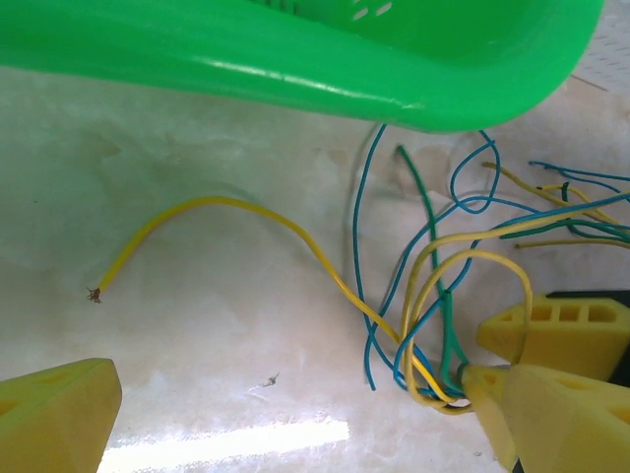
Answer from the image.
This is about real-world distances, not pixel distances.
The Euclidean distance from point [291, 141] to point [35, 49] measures twelve centimetres.
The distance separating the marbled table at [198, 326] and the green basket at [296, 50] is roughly eleven centimetres.
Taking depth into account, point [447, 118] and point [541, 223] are twenty centimetres apart.
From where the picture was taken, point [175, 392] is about fourteen centimetres away.
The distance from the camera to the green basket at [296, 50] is six centimetres.
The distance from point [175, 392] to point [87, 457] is six centimetres.
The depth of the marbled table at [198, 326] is fifteen centimetres.
